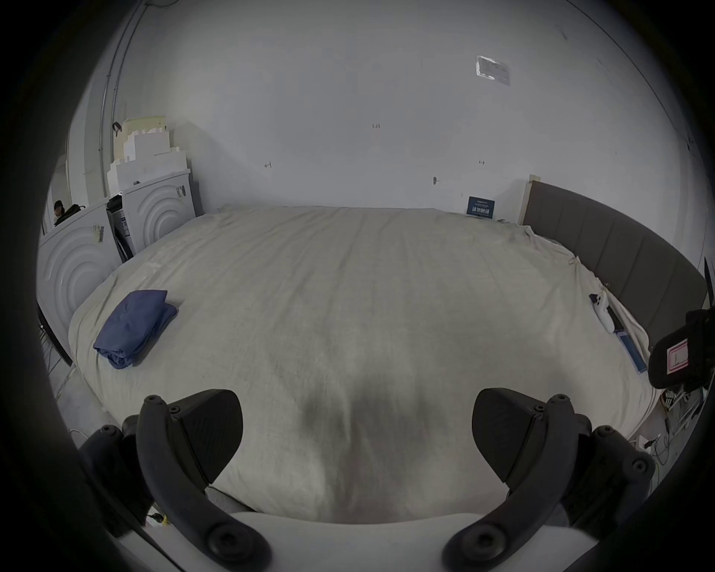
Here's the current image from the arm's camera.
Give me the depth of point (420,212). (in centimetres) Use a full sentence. Point (420,212) lies at roughly 102.7 centimetres from the camera.
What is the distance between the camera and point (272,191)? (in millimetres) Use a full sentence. The distance between the lens and point (272,191) is 1161 millimetres.
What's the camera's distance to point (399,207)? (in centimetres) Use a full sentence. Point (399,207) has a depth from the camera of 114.7 centimetres.
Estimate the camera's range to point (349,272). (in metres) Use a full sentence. From the viewpoint of this photo, point (349,272) is 0.479 metres away.
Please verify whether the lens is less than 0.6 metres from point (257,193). no
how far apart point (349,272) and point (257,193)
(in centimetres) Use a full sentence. A straight line from point (349,272) to point (257,193) would be 109.1 centimetres long.
